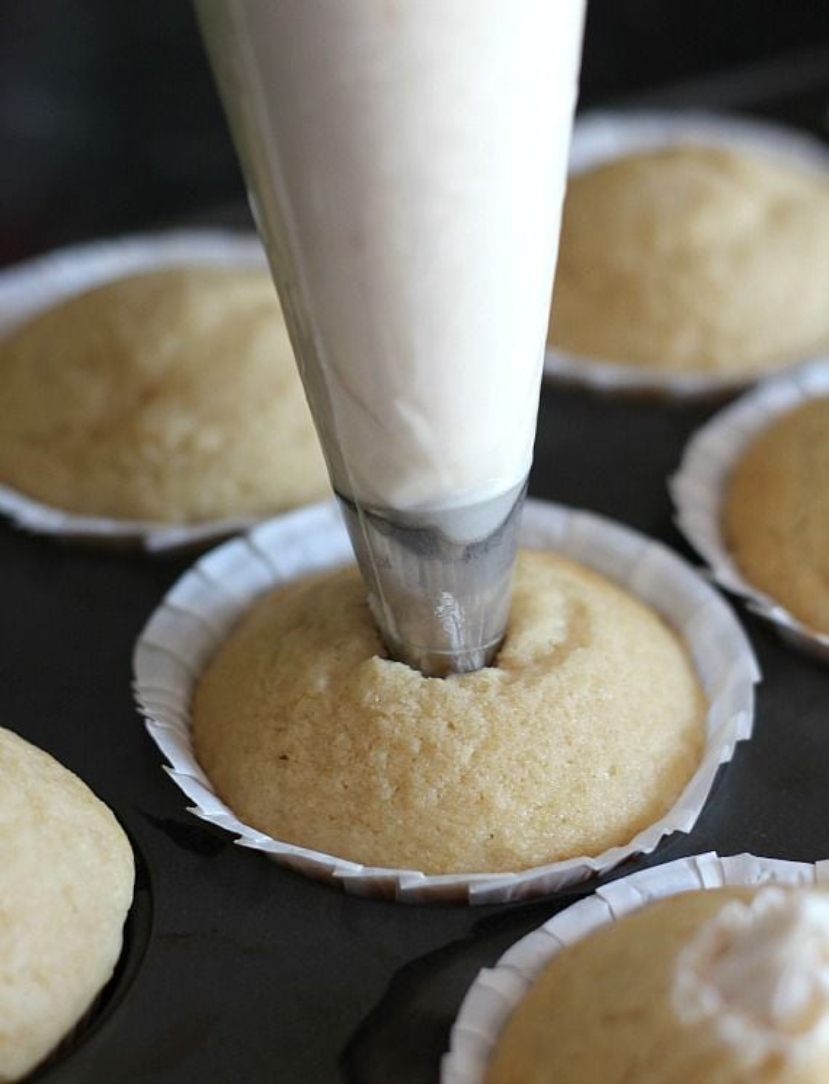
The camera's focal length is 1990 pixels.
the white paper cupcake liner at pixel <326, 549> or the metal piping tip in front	the metal piping tip
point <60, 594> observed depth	26.7 cm
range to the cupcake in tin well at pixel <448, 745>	22.5 cm
